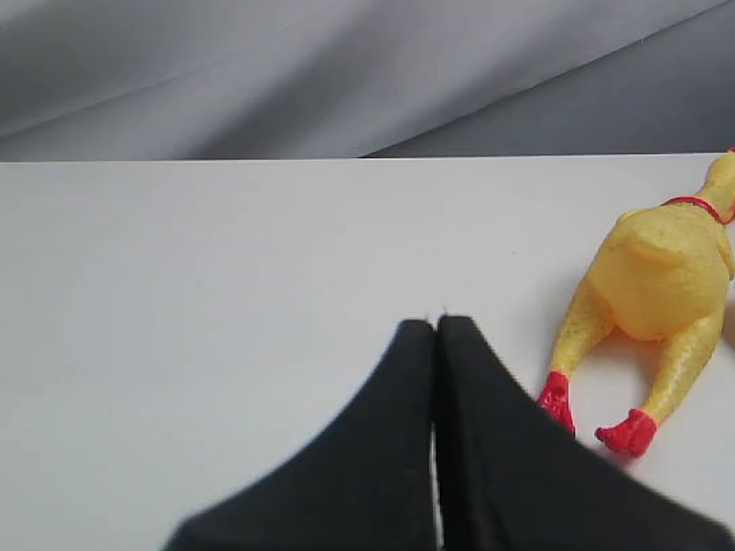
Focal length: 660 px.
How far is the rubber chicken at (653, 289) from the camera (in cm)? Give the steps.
Physical size ≈ 7.9 cm
Opposite edges: (594, 257), (722, 327)
Size in the image = √((722 - 594)² + (327 - 257)²) = 146 px
Depth = focal length × physical size / size in the image = 660 × 7.9 / 146 = 35.7 cm
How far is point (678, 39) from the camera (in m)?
0.845
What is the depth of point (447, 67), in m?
0.812
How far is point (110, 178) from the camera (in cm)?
60.0
